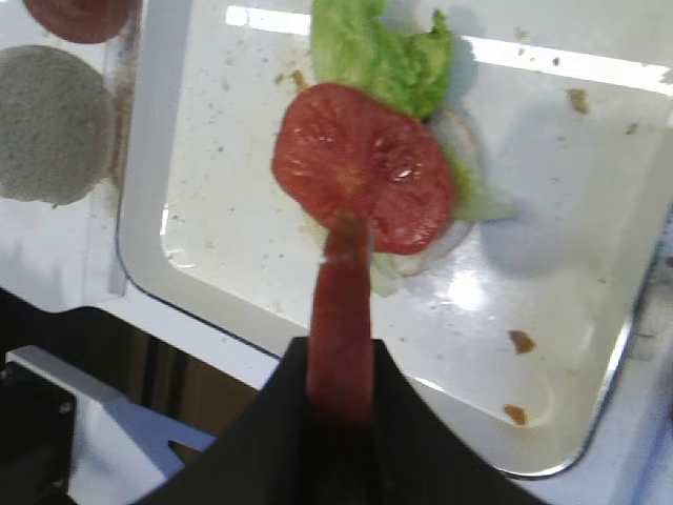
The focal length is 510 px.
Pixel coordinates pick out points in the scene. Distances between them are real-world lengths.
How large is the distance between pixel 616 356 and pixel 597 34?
0.122m

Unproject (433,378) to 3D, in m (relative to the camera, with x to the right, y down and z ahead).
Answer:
(0.045, 0.067, 0.244)

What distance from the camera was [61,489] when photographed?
0.417m

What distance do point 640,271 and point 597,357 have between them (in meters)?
0.041

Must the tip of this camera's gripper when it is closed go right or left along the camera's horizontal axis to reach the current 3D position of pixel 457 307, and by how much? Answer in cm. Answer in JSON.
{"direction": "right", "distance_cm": 5.4}

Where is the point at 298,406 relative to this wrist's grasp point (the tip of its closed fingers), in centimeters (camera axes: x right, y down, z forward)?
(-0.7, -0.4, -3.2)

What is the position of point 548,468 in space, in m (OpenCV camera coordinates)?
(0.082, 0.091, 0.203)

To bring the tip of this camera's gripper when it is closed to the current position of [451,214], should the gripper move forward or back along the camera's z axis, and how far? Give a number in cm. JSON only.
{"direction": "forward", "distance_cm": 9.3}

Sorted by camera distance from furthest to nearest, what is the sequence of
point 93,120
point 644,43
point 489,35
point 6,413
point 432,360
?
point 6,413 > point 93,120 > point 432,360 > point 489,35 > point 644,43

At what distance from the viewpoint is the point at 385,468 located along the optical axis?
6.9 centimetres

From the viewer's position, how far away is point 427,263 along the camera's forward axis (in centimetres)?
22.7

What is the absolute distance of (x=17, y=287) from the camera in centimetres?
38.1

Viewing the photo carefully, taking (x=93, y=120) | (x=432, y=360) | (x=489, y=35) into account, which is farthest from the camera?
(x=93, y=120)

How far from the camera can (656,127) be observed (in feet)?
0.637

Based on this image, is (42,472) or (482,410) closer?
(482,410)

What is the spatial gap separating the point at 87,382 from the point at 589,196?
1.271 ft

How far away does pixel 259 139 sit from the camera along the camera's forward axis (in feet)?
0.887

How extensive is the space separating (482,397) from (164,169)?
208 mm

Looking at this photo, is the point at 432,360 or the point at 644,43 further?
the point at 432,360

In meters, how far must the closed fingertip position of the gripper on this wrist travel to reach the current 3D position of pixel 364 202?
0.106

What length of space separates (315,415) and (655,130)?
17.8 centimetres

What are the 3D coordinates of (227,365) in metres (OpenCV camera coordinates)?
(-0.066, 0.076, 0.302)

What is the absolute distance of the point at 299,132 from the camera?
0.705 ft

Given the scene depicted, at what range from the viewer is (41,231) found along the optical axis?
36.1cm

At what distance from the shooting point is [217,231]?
0.290 m

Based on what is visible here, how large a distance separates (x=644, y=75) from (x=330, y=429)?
0.605 ft
